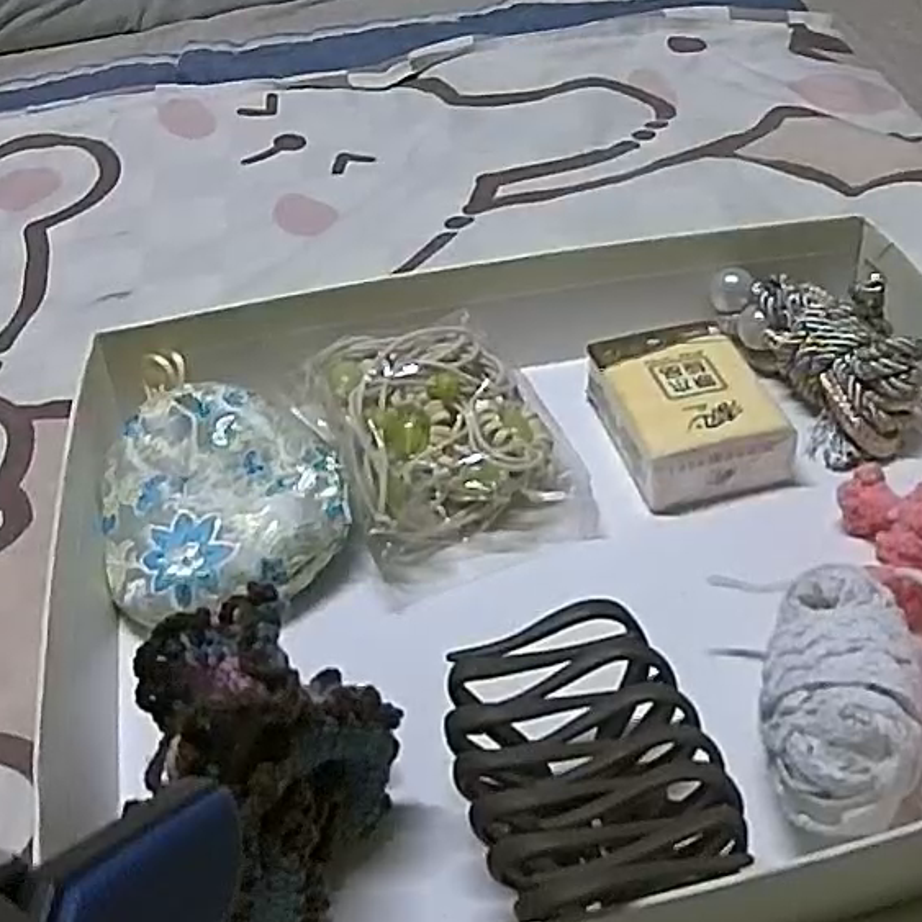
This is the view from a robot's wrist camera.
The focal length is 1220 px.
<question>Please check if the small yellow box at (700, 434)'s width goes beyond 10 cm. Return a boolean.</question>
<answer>false</answer>
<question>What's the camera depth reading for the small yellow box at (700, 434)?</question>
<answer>41.4 cm</answer>
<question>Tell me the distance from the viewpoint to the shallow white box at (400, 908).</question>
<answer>30.6 cm</answer>
